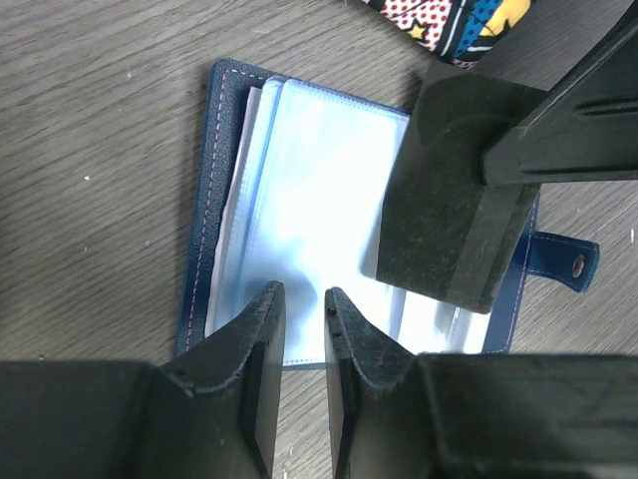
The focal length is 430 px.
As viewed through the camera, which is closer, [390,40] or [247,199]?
[247,199]

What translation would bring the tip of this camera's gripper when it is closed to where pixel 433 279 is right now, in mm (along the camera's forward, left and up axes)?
(20, -50, 3)

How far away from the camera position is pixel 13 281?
0.120 meters

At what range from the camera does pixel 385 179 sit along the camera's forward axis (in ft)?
0.546

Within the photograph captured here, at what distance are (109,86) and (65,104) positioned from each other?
0.013 meters

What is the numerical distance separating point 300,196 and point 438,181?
5.4 centimetres

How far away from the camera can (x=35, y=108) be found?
4.61 inches

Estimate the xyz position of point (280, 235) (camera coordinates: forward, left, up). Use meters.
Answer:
(0.151, 0.014, 0.002)

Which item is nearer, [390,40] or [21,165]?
[21,165]

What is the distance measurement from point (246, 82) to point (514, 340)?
180 mm

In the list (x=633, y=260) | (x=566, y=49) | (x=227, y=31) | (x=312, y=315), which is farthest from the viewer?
(x=633, y=260)

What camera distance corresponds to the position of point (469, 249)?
0.542 feet

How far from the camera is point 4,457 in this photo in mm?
29

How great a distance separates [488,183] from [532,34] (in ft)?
0.288

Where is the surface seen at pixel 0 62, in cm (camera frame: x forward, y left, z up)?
(11.2, 8.5, 4.7)

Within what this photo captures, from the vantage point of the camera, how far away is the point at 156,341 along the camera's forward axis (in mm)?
141

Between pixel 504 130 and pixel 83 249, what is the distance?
0.150 meters

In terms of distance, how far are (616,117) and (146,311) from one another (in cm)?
16.6

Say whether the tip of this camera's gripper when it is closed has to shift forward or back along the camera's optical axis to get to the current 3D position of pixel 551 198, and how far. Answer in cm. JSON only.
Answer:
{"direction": "forward", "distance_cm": 6.9}

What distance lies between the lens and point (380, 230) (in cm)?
16.9

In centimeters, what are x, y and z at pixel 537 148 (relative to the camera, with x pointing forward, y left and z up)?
(15.1, -7.6, 3.2)

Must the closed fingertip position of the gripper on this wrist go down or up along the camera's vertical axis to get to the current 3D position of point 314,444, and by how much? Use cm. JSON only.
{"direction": "down", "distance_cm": 6.5}

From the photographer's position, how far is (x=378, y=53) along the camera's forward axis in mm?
162

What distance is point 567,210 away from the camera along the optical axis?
0.225 meters

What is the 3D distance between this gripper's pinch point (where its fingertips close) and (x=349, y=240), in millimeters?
30

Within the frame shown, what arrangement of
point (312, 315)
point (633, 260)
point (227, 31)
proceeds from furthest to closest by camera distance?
point (633, 260), point (312, 315), point (227, 31)

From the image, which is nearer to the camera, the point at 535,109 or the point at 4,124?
the point at 4,124
